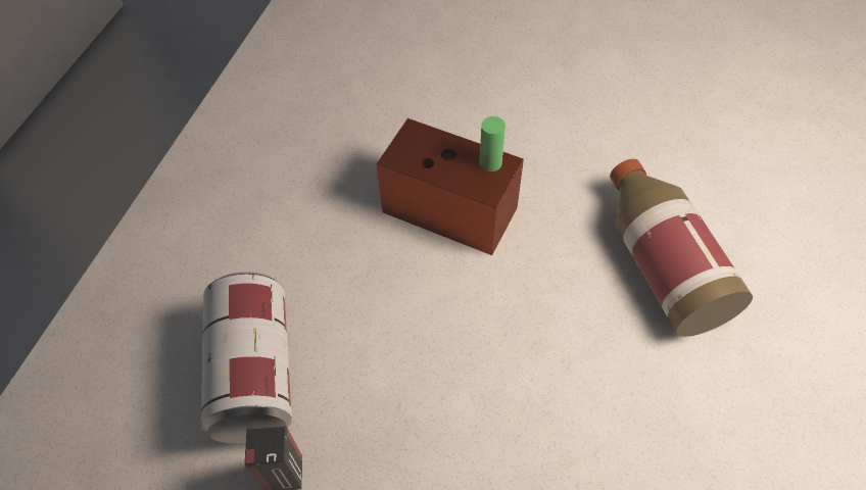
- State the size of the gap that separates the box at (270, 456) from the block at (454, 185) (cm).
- 23 cm
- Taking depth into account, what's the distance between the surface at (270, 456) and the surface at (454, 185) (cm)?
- 27 cm
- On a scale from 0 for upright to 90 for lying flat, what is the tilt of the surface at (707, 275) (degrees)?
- 81°
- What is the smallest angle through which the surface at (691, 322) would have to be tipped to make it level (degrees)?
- 90°
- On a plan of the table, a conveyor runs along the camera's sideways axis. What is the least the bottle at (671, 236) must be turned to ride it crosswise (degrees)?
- 17°
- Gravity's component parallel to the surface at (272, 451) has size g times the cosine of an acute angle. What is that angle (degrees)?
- 90°
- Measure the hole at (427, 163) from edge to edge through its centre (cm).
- 1 cm
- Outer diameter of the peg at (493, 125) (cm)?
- 2 cm
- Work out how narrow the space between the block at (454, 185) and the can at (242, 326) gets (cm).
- 13 cm
